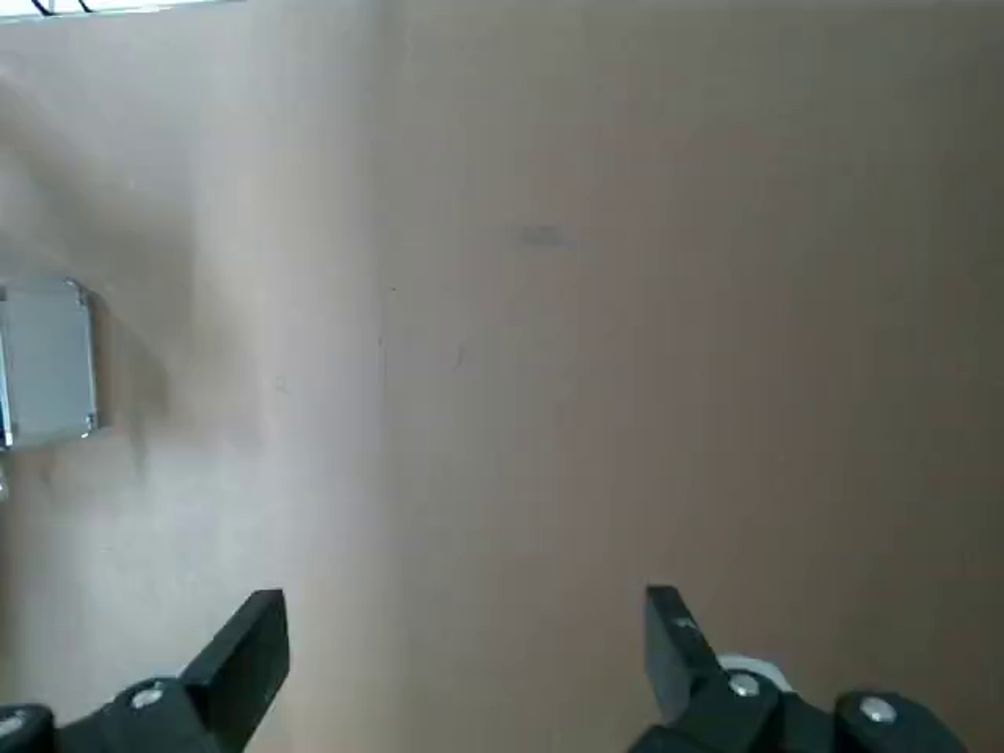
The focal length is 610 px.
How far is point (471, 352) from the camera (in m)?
0.629
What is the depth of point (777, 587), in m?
0.633
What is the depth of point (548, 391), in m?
0.629
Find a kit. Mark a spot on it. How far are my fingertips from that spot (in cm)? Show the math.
Where the fingertips would meet: at (470, 592), depth ≈ 15.6 cm
Kit: at (49, 383), depth ≈ 57.7 cm
Forward = object depth − fingertip depth = 57.7 − 15.6 = 42.1 cm
Right of the fingertips ≈ -42.7 cm
Down from the fingertips ≈ -5.1 cm
Straight-line distance = √(forward² + right² + down²) = √(42.1² + (-42.7)² + (-5.1)²) = 60.2 cm
